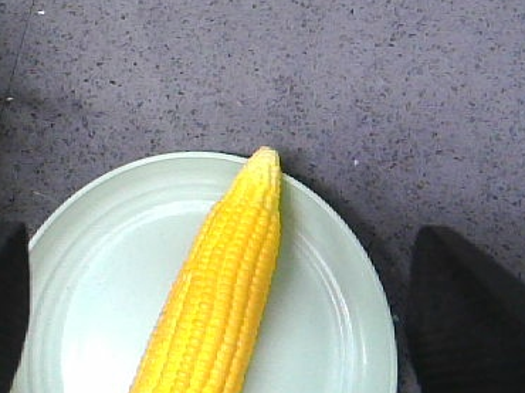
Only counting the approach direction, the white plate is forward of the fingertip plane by 219 mm.
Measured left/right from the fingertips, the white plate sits 60 mm to the left.
